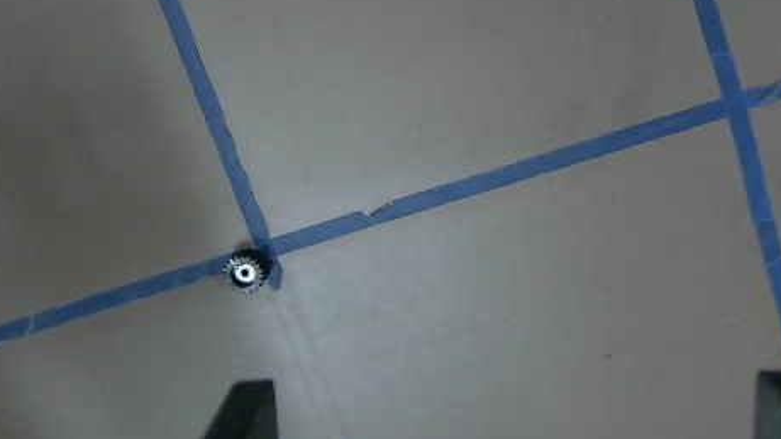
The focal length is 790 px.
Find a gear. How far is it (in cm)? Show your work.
Pixel: (248, 266)
Opposite edges: (233, 254), (263, 284)
Size in the image = sqrt((263 - 233)^2 + (284 - 254)^2) = 42 px
Real size ≈ 2.2 cm
Distance = focal length * real size / size in the image = 790 * 2.2 / 42 = 41.4 cm
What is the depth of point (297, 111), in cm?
39.5
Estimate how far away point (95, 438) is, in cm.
43.8
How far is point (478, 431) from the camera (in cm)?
42.6
